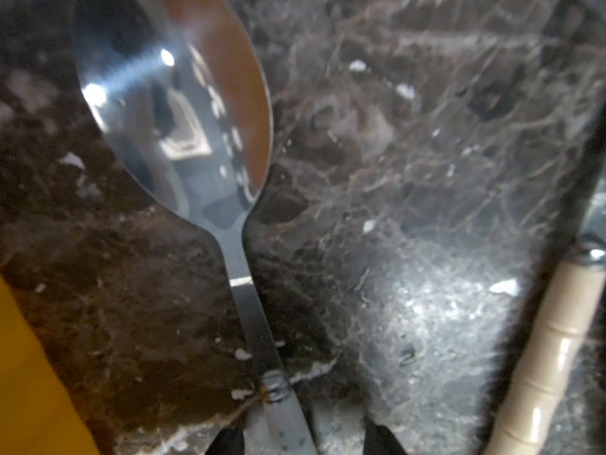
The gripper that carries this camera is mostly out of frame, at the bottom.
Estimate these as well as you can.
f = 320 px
fingertip-to-spoon @ (167,62) distance	9.8 cm
